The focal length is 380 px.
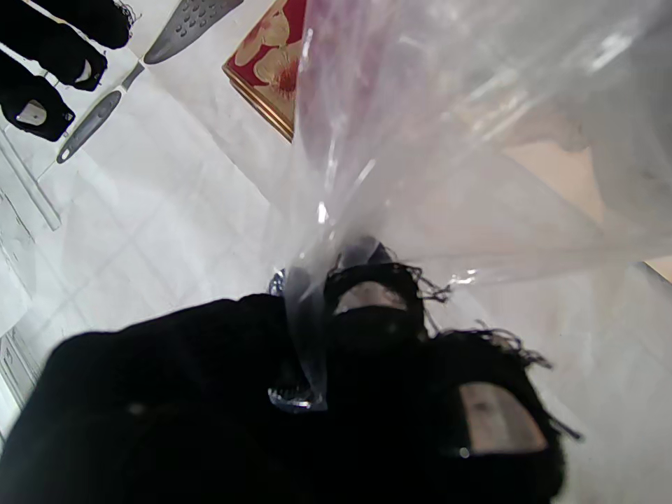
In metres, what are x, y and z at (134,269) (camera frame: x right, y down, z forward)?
(-0.271, 0.024, 0.494)

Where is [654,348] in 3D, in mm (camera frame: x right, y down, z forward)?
(328, 100, 411)

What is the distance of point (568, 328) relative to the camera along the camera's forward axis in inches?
16.61

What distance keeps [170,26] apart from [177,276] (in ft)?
1.16

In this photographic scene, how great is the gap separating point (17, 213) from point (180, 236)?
0.883ft

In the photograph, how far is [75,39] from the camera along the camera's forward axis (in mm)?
161

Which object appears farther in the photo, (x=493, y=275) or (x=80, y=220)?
(x=80, y=220)

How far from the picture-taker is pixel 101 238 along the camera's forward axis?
509 mm

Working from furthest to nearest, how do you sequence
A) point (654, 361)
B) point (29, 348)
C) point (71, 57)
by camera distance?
point (29, 348) → point (654, 361) → point (71, 57)

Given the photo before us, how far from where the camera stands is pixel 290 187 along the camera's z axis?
1.567ft

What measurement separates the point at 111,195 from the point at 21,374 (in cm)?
27.5

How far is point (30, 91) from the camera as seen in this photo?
16.1 centimetres

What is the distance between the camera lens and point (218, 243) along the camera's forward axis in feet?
1.57

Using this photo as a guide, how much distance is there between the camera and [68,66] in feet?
0.53

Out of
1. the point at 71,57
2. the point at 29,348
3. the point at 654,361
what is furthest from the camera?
the point at 29,348

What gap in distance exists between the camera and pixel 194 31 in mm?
524

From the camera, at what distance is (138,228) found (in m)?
0.50

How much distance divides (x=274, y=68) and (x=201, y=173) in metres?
0.33

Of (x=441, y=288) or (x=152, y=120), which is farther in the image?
(x=152, y=120)

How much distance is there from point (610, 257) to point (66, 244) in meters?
0.68

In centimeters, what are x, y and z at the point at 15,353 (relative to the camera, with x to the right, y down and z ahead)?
(-44.6, 14.1, 49.5)

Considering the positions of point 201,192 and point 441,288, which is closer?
point 441,288

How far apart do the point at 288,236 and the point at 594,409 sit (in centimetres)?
37.7
